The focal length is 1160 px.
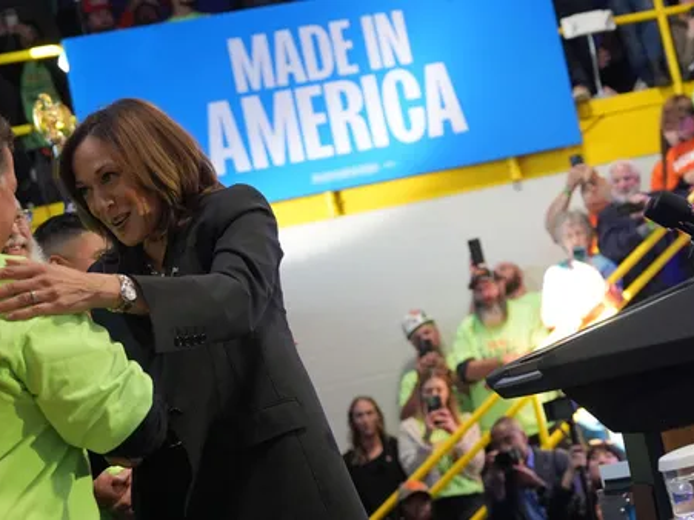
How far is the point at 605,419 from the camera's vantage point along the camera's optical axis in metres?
1.41

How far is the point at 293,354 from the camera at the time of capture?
174 centimetres

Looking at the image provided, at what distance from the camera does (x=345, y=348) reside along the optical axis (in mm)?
6860

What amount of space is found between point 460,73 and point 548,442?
2330mm

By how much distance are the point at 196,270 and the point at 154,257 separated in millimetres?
157

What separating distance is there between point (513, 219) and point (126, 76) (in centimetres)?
247

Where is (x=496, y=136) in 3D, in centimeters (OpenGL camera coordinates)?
(92, 76, -709)

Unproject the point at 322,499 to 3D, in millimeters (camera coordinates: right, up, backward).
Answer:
(-35, -340, -1646)

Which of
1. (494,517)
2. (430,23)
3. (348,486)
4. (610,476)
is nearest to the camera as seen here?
(348,486)

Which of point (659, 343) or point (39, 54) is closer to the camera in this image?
point (659, 343)

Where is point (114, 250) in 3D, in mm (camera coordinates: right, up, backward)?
(-386, 17, -1930)

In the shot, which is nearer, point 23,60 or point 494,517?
point 494,517

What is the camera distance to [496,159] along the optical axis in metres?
7.07

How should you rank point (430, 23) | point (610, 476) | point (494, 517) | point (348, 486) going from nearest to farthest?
1. point (348, 486)
2. point (610, 476)
3. point (494, 517)
4. point (430, 23)

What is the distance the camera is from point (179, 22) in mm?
7075

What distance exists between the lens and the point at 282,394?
1671mm

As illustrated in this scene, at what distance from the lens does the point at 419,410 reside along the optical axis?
21.5ft

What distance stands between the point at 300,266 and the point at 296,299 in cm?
20

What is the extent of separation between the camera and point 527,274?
6.82m

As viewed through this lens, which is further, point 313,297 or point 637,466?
point 313,297

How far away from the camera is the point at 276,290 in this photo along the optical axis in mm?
1758

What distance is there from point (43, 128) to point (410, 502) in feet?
10.6

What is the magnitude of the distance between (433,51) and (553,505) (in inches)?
113
